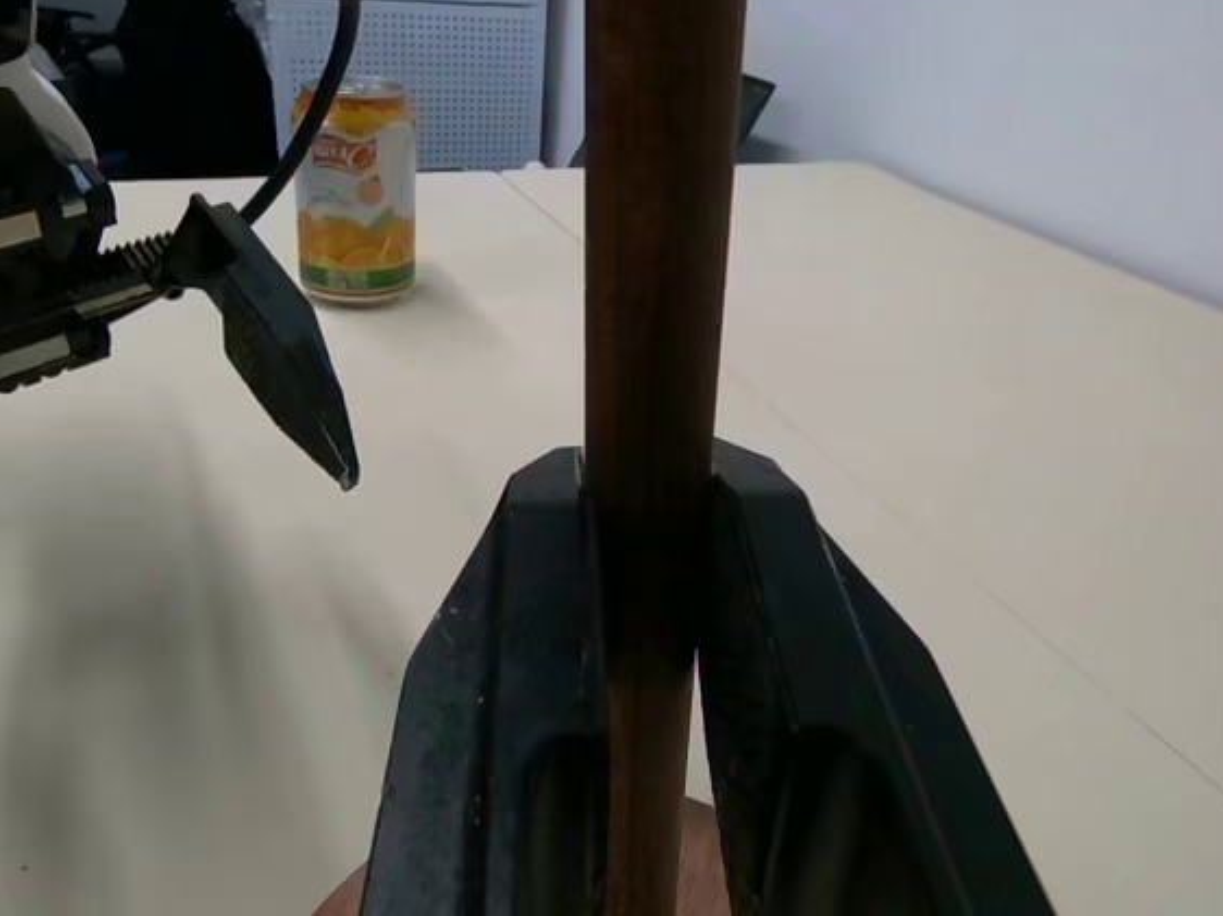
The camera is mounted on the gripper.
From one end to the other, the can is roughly 4.3 inches.
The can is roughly 2.3 inches across.
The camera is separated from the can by 16.6 inches.
